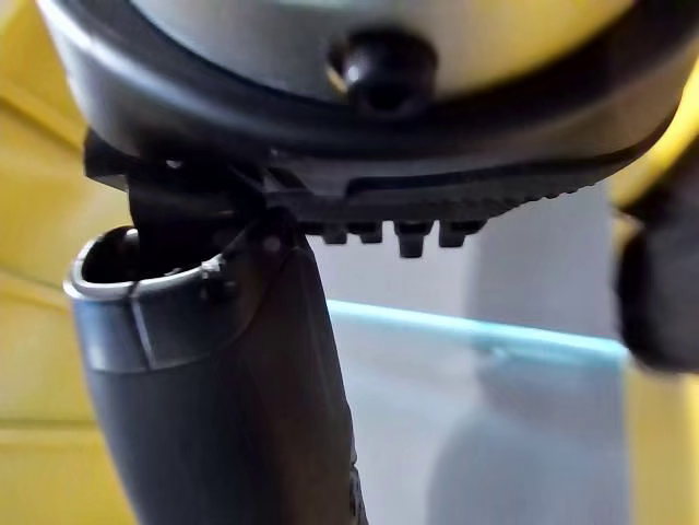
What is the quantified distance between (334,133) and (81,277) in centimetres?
5.5

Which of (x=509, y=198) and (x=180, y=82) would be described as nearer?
(x=180, y=82)

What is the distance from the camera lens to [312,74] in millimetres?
49

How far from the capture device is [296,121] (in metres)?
0.052

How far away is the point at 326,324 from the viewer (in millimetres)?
88

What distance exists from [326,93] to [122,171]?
0.044 m

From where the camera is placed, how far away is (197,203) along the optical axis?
0.211 feet

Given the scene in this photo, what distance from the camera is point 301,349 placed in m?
0.075

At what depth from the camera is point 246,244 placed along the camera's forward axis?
62 mm

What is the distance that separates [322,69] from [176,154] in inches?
1.24

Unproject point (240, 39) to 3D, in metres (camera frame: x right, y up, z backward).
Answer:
(-0.017, 0.033, -0.047)

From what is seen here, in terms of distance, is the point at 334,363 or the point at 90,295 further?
the point at 334,363

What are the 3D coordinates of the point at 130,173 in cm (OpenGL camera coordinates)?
(-4.4, 1.8, -6.4)

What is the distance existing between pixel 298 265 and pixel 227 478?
45mm

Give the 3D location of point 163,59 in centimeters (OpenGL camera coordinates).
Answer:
(-2.8, 3.0, -4.7)

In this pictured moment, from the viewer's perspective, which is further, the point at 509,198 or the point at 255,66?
the point at 509,198

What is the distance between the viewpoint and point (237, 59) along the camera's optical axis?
0.048 meters

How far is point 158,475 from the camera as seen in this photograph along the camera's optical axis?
0.064 m

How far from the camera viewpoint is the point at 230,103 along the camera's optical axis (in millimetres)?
50
